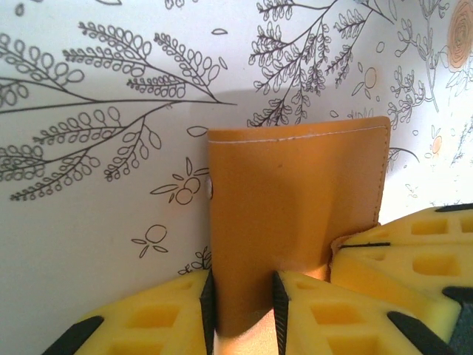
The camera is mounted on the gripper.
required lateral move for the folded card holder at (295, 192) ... right
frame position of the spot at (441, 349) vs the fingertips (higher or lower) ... lower
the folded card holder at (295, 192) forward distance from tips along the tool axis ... 7 mm
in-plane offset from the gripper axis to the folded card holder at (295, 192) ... 15 mm to the right and 30 mm up
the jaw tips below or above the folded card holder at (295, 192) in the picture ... below
